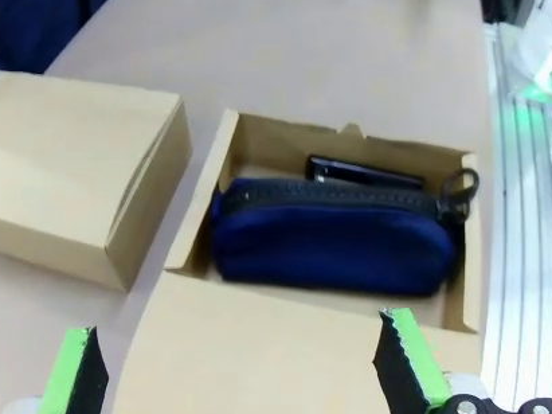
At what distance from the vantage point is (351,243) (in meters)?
0.412

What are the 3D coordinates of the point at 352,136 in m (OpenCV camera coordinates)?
(0.074, -0.067, 0.461)

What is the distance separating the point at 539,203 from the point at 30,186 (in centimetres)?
70.7

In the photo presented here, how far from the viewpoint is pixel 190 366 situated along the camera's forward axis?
1.041ft

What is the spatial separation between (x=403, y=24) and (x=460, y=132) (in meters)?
0.229

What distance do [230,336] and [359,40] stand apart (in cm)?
49.1

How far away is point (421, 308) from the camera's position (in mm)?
434

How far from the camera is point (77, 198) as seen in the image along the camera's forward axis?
385 mm

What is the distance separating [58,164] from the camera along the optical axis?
0.404m

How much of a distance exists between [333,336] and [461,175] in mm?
203

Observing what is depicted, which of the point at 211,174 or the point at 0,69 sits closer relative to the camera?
the point at 211,174

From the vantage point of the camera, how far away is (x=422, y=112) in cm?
58.8

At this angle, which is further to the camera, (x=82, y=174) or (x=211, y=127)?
(x=211, y=127)

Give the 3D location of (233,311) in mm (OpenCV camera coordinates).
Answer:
(-30, 75, 343)

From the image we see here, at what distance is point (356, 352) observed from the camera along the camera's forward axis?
328mm

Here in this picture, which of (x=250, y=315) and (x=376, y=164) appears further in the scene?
(x=376, y=164)

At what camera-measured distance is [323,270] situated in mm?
429

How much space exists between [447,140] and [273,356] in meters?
0.366

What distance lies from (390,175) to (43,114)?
349 millimetres

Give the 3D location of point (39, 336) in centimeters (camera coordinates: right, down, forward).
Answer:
(-21.7, 12.2, 40.4)

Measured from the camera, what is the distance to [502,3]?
220.7cm

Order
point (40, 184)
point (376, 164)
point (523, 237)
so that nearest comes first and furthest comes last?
point (40, 184) → point (376, 164) → point (523, 237)

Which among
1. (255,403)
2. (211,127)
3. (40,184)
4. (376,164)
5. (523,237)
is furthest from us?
(523,237)
